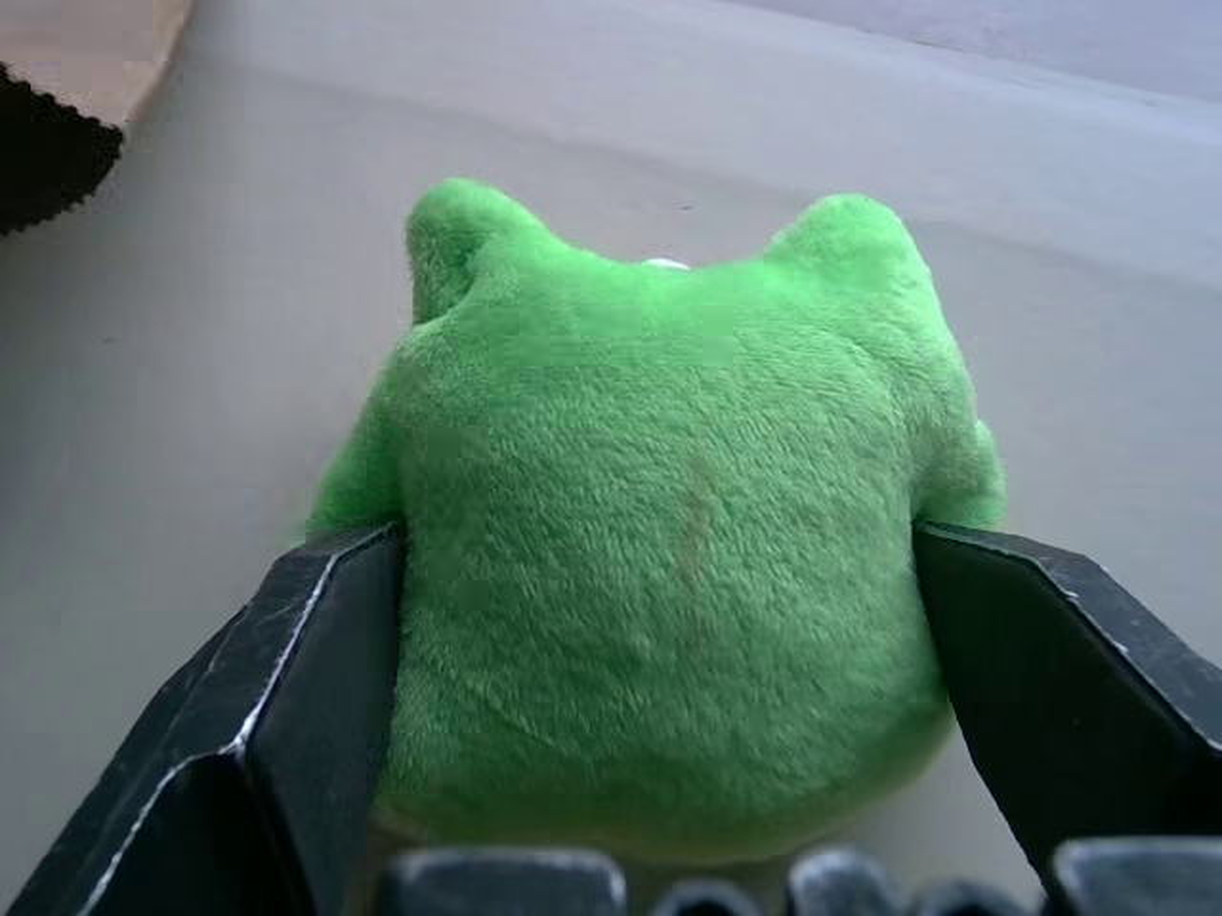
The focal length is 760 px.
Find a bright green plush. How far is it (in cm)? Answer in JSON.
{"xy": [659, 476], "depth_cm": 8.0}
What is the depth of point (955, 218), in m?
0.145
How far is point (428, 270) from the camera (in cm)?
10.0
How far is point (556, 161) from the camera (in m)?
0.145
